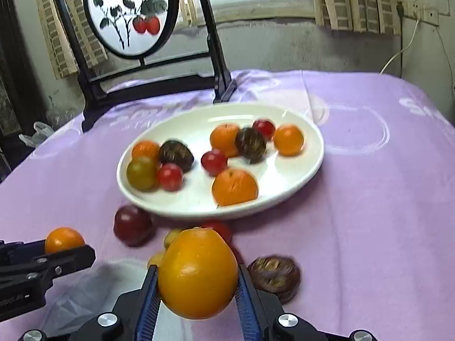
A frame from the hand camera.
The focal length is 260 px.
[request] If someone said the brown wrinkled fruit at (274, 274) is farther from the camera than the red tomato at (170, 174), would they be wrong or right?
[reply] Wrong.
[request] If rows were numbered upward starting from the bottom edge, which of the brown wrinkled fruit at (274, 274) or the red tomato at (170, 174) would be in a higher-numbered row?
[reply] The red tomato.
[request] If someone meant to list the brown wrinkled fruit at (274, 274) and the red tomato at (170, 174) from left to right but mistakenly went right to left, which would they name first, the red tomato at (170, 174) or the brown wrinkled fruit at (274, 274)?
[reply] The brown wrinkled fruit.
